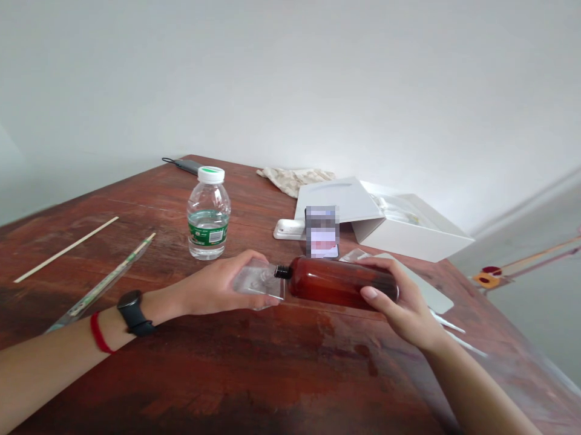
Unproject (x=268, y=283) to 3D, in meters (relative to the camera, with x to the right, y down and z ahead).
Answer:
(-0.033, 0.127, 0.273)

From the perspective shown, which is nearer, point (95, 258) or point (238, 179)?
point (95, 258)

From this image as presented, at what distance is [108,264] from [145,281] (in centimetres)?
7.2

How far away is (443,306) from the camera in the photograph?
0.380m

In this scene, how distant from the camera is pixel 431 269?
19.97 inches

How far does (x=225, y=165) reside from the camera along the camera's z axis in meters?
0.827

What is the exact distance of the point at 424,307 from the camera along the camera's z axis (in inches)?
9.17

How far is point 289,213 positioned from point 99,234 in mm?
435

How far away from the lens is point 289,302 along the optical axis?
12.39 inches

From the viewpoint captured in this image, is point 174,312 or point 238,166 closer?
point 174,312

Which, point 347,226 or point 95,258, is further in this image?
point 347,226

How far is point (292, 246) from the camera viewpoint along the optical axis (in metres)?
0.441

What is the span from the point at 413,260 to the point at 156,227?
631 millimetres

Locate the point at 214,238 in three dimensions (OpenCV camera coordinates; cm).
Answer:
(-12.4, 4.6, 29.7)

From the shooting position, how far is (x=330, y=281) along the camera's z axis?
23.1 cm

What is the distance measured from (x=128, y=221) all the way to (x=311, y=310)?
16.70 inches

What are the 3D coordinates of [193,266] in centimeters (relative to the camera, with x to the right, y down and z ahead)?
(-17.3, 11.7, 32.2)

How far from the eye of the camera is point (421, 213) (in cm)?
63.5

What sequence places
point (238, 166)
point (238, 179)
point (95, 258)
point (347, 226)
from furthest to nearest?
point (238, 166) → point (238, 179) → point (347, 226) → point (95, 258)

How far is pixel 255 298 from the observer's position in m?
0.232

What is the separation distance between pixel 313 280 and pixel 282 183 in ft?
1.876

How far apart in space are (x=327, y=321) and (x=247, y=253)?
19.3 centimetres

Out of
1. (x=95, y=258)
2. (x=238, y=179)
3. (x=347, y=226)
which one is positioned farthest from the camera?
(x=238, y=179)
